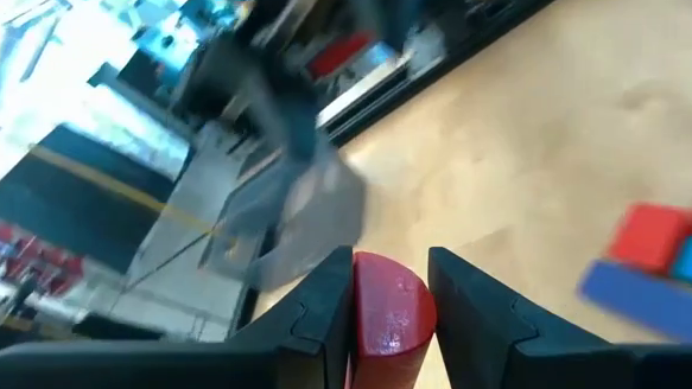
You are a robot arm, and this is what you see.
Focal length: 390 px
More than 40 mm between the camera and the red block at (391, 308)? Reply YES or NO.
YES
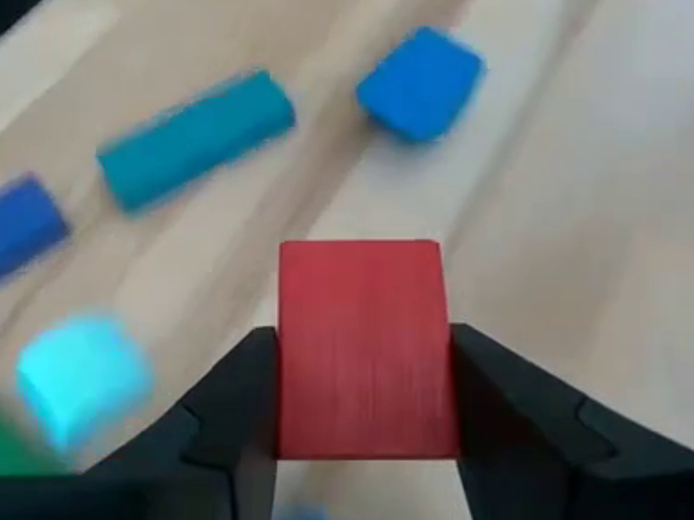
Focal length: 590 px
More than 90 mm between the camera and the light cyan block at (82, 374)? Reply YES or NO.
YES
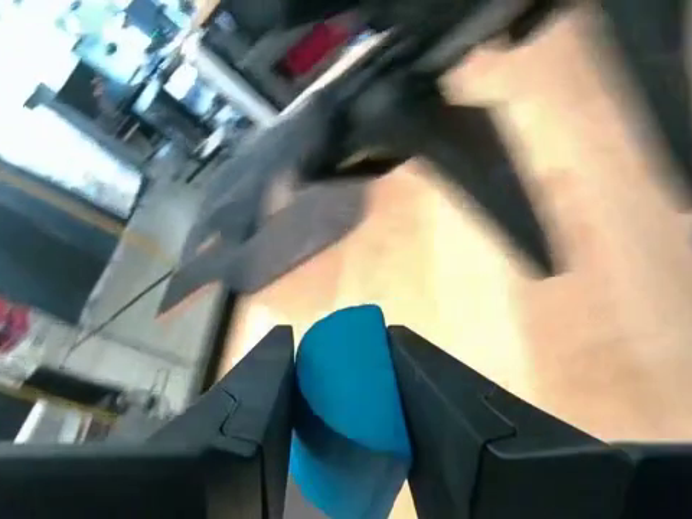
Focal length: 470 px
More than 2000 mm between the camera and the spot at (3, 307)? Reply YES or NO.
YES
